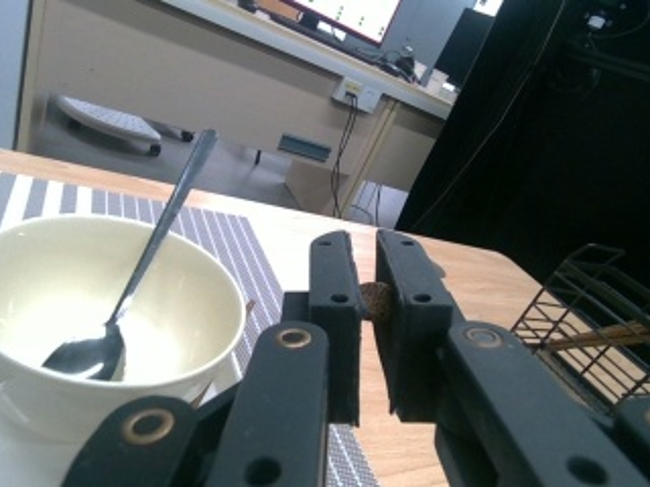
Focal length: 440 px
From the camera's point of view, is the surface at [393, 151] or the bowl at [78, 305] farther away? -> the surface at [393, 151]
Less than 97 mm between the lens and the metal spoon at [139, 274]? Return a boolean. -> false
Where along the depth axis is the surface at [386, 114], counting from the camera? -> approximately 1729 mm
